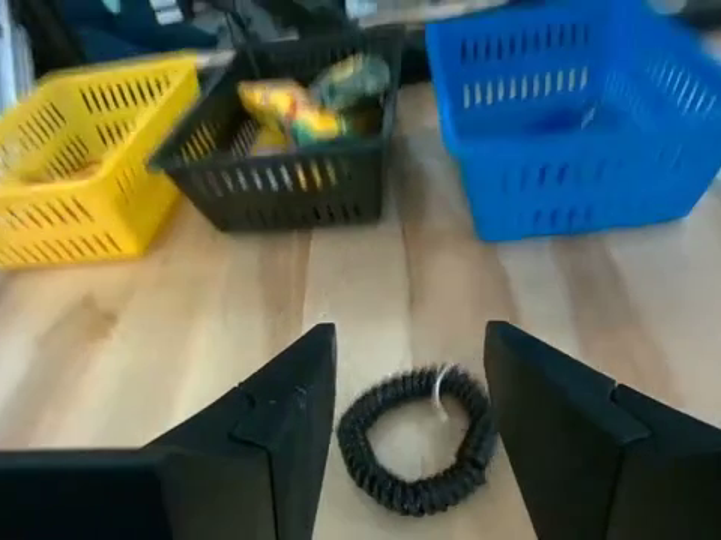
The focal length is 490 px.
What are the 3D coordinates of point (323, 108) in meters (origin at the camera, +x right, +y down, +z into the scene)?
(-0.018, -0.080, 0.244)

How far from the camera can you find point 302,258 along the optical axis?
240 mm

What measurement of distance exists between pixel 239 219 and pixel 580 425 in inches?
8.15

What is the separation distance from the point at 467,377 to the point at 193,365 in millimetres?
110

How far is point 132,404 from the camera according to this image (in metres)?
0.194

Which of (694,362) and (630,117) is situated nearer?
(694,362)

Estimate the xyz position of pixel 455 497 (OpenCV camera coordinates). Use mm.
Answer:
(27, 65, 140)

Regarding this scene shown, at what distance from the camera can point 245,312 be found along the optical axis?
0.220m

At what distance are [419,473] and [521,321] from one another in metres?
0.071

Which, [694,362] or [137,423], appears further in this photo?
[137,423]

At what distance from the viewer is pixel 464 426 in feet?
0.529

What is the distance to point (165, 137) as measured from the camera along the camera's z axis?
23.8 centimetres

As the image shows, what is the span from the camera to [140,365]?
20.8 cm

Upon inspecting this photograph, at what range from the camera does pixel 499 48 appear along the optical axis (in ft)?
0.956

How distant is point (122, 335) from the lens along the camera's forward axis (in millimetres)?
223

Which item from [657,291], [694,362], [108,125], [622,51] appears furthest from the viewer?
[108,125]

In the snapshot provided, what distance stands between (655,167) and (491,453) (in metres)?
0.124

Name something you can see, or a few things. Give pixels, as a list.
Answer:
- black coiled ring (415,437)
